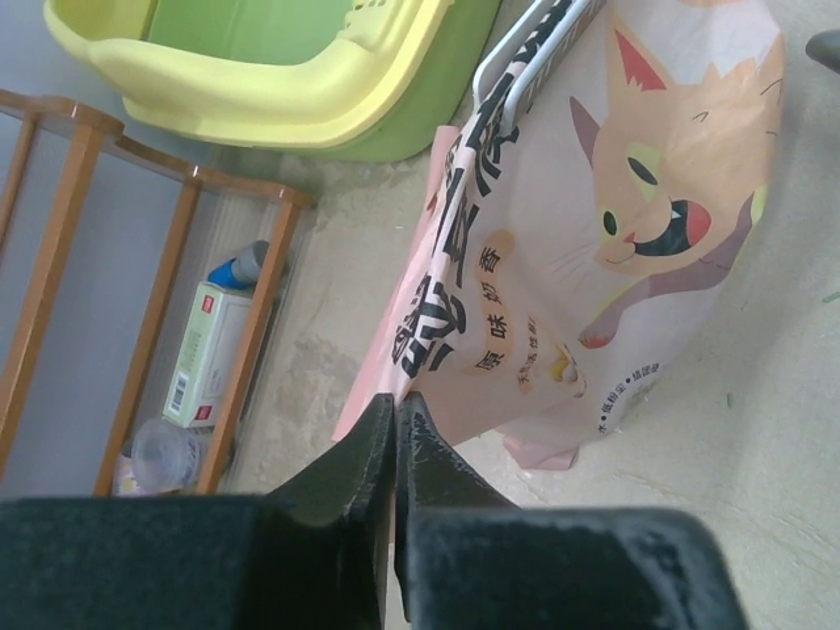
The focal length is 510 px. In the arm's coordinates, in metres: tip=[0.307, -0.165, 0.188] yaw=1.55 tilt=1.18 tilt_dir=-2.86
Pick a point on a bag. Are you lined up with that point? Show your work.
Bag: at (582, 235)
Spot straight below the gripper: (588, 424)
Error right in the picture ≈ 0.045 m
Error up in the picture ≈ 0.056 m
Picture right, in the arm's axes = (cos(yaw), sin(yaw)) = (cos(1.55), sin(1.55)) = (0.021, 1.000)
Picture up, in the arm's axes = (-sin(yaw), cos(yaw)) = (-1.000, 0.021)
Move = error right × picture right + error up × picture up = 0.045 × (0.021, 1.000) + 0.056 × (-1.000, 0.021) = (-0.055, 0.046) m
New position = tip + move = (0.307, -0.165) + (-0.055, 0.046) = (0.252, -0.119) m
Length of the move = √((-0.055)² + 0.046²) = 0.072 m
Lined up (within 0.02 m)? 0.072 ≥ 0.02, so no
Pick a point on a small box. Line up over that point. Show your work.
Small box: at (219, 309)
Spot straight below the gripper: (588, 424)
Error right in the picture ≈ -0.254 m
Error up in the picture ≈ 0.092 m
Picture right, in the arm's axes = (cos(yaw), sin(yaw)) = (cos(1.55), sin(1.55)) = (0.021, 1.000)
Picture up, in the arm's axes = (-sin(yaw), cos(yaw)) = (-1.000, 0.021)
Move = error right × picture right + error up × picture up = -0.254 × (0.021, 1.000) + 0.092 × (-1.000, 0.021) = (-0.097, -0.252) m
New position = tip + move = (0.307, -0.165) + (-0.097, -0.252) = (0.210, -0.417) m
Length of the move = √((-0.097)² + (-0.252)²) = 0.270 m
Lined up already (within 0.02 m)? 0.270 ≥ 0.02, so no
